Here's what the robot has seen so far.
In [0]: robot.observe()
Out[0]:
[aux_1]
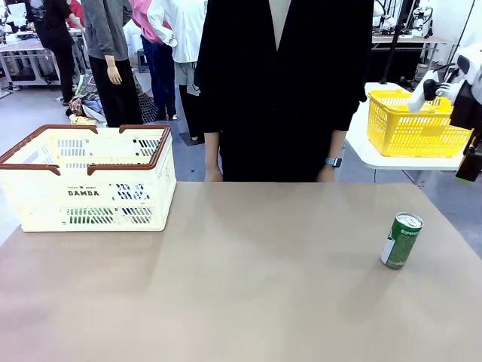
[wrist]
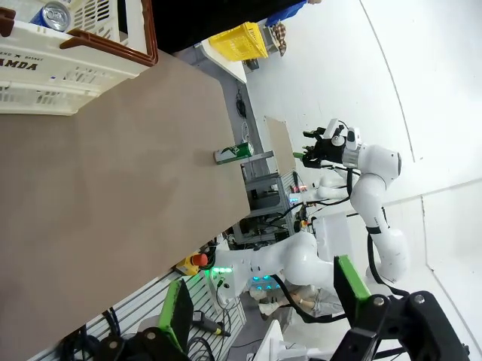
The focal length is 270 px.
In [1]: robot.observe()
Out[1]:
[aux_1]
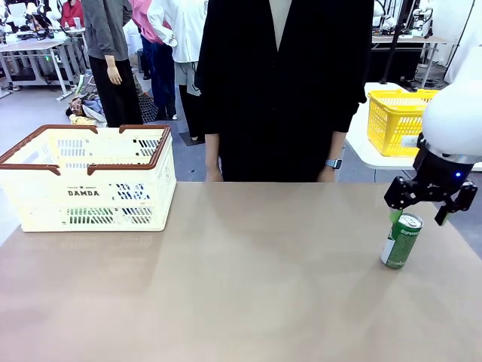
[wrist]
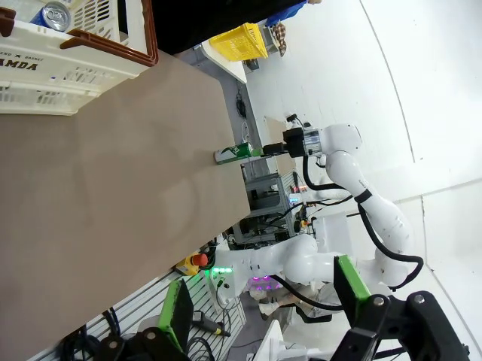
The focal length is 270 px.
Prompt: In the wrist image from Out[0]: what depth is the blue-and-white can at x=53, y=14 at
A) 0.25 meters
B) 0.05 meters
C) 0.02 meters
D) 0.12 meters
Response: A)

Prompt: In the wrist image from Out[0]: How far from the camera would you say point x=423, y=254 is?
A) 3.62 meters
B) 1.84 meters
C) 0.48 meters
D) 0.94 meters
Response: A)

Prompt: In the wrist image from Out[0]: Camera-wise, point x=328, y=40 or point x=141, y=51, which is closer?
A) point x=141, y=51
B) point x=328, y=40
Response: A)

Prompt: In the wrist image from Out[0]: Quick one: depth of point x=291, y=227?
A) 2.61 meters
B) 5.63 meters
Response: A)

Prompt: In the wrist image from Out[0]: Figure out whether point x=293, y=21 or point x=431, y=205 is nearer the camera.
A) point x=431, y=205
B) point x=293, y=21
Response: A)

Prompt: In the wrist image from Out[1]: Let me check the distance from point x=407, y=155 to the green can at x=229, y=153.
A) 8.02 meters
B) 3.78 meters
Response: B)

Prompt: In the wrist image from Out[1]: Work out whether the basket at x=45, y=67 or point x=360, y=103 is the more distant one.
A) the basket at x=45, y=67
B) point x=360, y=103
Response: B)

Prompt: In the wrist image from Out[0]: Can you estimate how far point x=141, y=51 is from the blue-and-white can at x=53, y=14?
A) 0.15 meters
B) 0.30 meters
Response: A)

